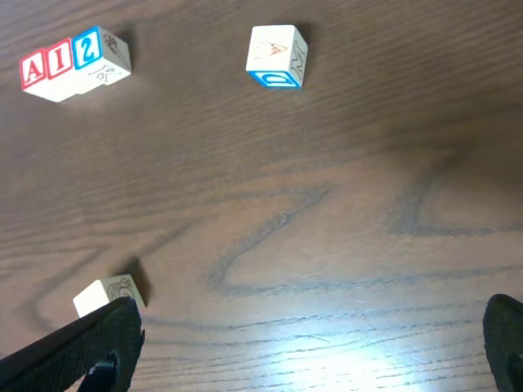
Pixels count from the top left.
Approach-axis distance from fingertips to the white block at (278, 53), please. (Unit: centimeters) 16.7 centimeters
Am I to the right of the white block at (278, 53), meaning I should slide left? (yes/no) yes
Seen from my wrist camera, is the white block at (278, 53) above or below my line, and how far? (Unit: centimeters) 5.9 centimeters up
